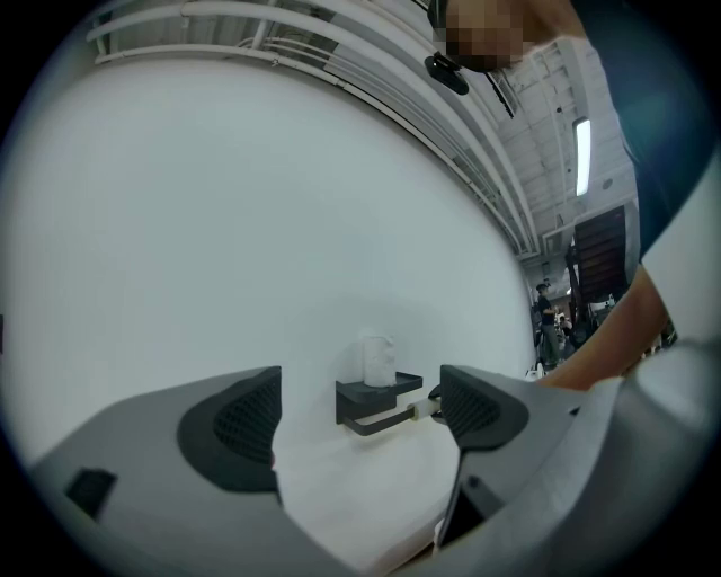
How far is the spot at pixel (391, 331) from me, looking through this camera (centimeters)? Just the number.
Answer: 43.2
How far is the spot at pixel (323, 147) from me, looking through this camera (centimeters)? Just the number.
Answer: 46.8
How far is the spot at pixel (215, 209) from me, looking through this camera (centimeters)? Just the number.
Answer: 26.2
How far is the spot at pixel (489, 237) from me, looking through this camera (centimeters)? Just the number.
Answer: 139.3
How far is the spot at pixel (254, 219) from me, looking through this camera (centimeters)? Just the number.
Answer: 30.5
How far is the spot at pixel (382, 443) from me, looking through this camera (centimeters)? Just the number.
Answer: 33.6
